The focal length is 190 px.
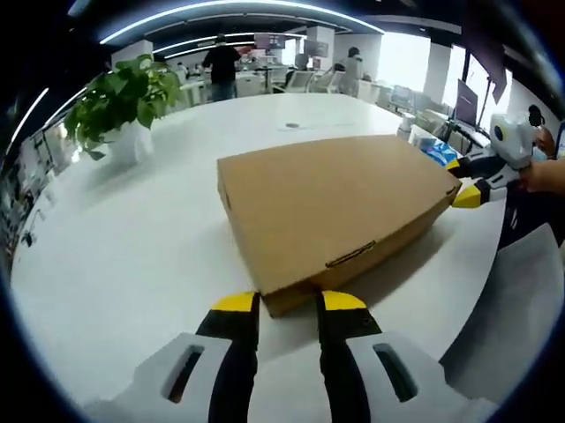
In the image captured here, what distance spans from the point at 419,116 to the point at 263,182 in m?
2.80

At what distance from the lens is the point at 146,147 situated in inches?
15.18

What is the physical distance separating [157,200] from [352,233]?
1.040 ft

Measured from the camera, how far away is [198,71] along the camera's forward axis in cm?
412.5

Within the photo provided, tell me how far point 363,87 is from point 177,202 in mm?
4523

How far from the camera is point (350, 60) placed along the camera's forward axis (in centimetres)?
232.1

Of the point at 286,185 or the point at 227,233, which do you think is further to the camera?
the point at 227,233

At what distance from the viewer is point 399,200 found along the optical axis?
14.6 centimetres

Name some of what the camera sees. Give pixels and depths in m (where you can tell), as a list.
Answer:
- cardboard box (331, 207): 0.136 m
- counter (133, 238): 0.209 m
- potted plant (124, 101)

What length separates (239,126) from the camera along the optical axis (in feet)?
1.68

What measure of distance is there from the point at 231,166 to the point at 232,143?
0.949 ft

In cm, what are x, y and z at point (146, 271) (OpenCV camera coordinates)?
(-18.1, 7.9, 17.6)

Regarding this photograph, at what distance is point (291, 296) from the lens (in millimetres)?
109

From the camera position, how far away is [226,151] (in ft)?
1.28

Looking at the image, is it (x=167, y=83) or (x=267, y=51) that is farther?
(x=267, y=51)

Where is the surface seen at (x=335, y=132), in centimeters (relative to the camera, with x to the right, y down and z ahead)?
(12.9, -22.0, 48.9)

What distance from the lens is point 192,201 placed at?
0.27m

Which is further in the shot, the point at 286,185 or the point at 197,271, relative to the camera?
the point at 197,271
